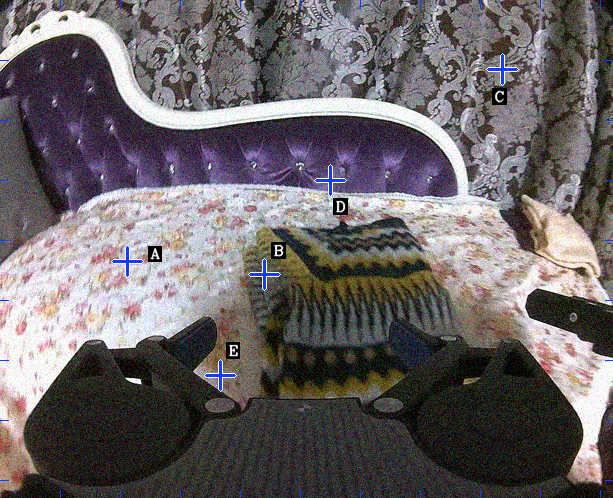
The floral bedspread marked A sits 0.360 m from the camera.
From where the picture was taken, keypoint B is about 0.284 m away.
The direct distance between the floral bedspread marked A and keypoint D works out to 0.415 m.
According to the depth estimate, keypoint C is 0.422 m from the camera.
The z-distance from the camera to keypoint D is 0.576 m.
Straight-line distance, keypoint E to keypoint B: 0.110 m.
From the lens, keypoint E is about 0.238 m away.
